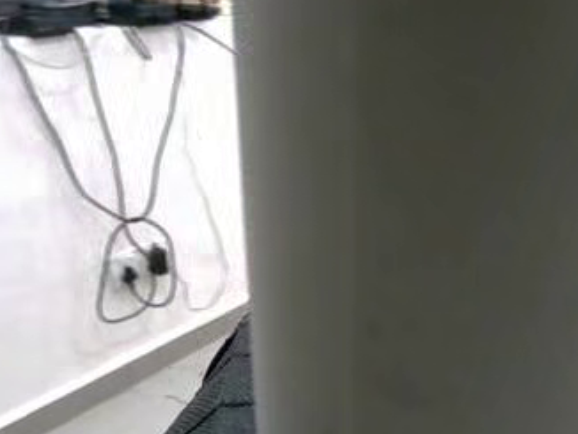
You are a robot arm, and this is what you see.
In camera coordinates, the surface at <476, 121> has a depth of 44 mm.
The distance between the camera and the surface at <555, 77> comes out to 42 mm.
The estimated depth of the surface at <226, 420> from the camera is 74 mm.
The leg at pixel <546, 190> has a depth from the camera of 45 mm.
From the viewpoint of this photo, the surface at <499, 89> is 43 mm away.
